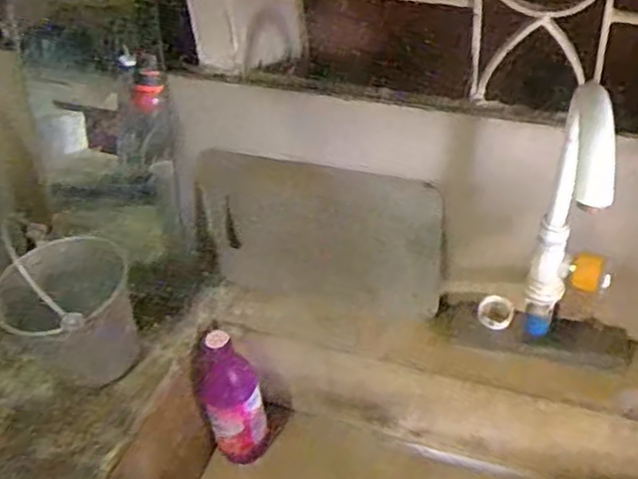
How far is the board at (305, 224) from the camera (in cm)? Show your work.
Edge pixels: (203, 212), (443, 251)
Actual size ≈ 29.1 cm
Size in pixels = √((443 − 203)² + (251 − 212)²) = 243 px
Focal length ≈ 740 px
Depth = focal length × actual size ÷ size in pixels = 740 × 29.1 ÷ 243 = 88.6 cm
